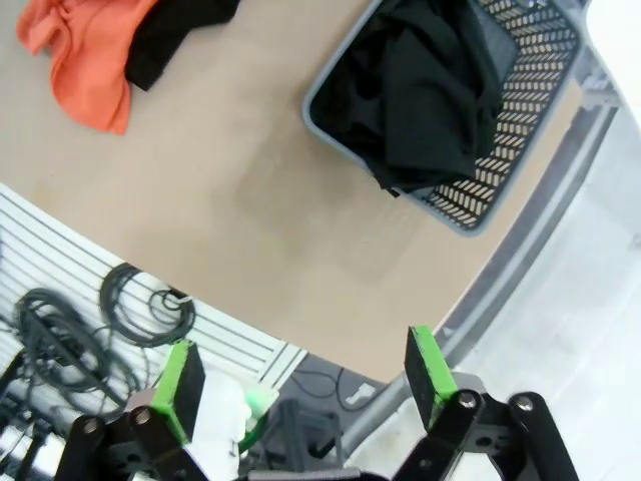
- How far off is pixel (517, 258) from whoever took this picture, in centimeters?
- roughly 159.4 centimeters
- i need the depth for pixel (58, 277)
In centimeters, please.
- roughly 55.7 centimeters
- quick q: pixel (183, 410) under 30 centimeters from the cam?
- yes
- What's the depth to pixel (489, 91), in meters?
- roughly 0.248 meters
